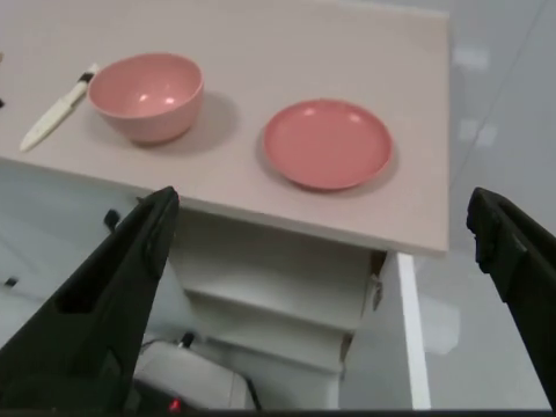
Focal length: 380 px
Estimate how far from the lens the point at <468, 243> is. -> 1.228m.
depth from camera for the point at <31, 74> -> 0.655m.
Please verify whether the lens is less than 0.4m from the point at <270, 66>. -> No.
